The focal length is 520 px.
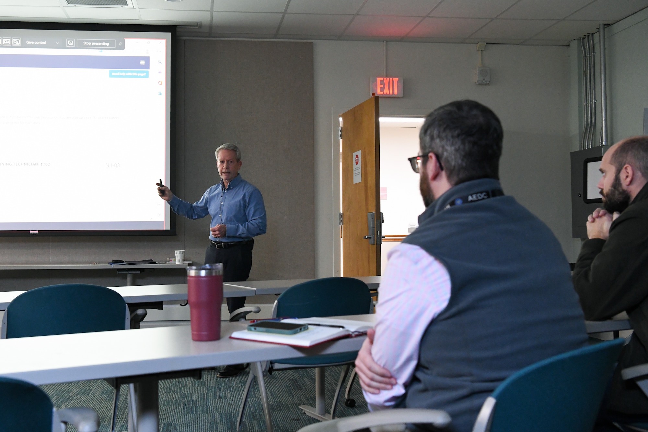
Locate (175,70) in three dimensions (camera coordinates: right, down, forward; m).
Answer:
(-1.37, -1.34, 4.79)

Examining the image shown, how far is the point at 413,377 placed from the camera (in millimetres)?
1031

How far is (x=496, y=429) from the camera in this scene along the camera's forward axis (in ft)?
2.78

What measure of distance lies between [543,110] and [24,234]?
5.28m

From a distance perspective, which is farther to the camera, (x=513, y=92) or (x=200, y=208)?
(x=513, y=92)

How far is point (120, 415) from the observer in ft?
9.09

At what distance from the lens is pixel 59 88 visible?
4664 mm

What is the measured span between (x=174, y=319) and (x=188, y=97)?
2136mm

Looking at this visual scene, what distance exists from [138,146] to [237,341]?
3.93 metres

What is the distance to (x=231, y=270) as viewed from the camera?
3727 millimetres

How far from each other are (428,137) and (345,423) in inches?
23.6

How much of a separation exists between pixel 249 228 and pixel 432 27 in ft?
9.17

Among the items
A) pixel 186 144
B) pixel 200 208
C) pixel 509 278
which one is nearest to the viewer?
pixel 509 278

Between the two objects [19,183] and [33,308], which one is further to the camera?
[19,183]

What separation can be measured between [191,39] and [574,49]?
397 cm

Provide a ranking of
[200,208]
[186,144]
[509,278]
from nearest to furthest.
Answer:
[509,278] < [200,208] < [186,144]

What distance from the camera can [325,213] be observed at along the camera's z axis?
5.30m

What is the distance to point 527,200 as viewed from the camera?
5.61m

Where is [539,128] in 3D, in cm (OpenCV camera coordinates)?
(232, -94, 562)

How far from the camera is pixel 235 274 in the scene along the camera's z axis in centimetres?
374

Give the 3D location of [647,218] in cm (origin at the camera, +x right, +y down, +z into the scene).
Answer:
(94, 1, 152)

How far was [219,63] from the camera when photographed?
5121mm

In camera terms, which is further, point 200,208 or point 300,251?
point 300,251
